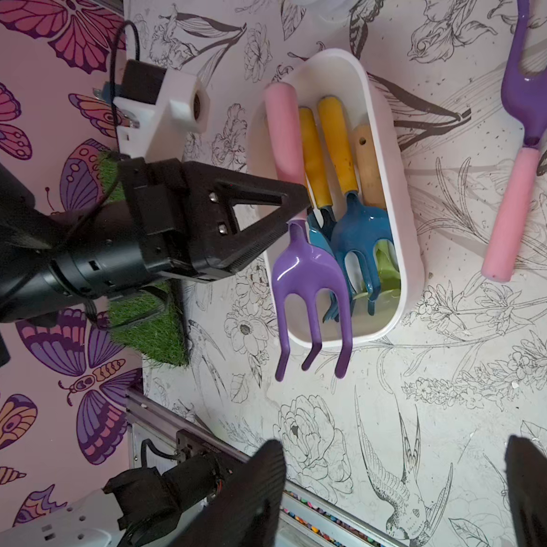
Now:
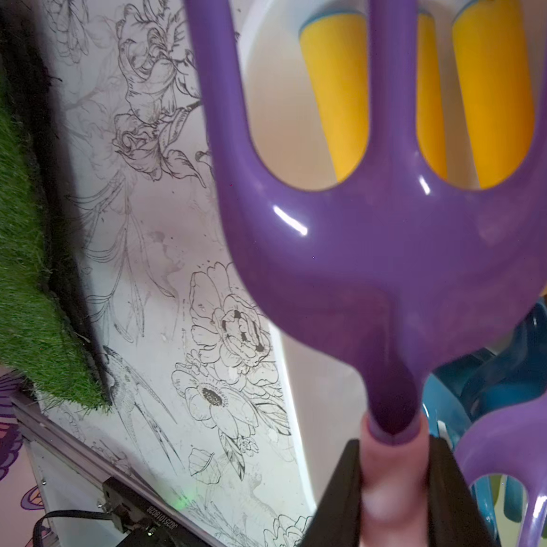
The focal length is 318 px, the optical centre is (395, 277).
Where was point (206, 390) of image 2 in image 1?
[242, 326]
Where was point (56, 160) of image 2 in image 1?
hidden
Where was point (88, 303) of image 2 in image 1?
[183, 292]
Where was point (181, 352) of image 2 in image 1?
[229, 305]
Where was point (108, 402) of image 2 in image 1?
[187, 361]
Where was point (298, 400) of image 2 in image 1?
[270, 257]
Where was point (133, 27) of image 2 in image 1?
[218, 142]
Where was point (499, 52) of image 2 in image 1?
[328, 113]
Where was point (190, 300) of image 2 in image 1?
hidden
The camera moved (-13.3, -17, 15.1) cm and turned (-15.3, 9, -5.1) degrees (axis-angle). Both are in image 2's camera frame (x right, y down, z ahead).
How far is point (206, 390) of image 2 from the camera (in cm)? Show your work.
Same point in image 1: (242, 326)
Lens distortion: small, but non-square pixels can throw off triangulation
Estimated depth: about 27.9 cm
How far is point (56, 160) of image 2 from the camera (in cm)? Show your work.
Same point in image 1: hidden, so can't triangulate
Estimated depth: about 27.0 cm
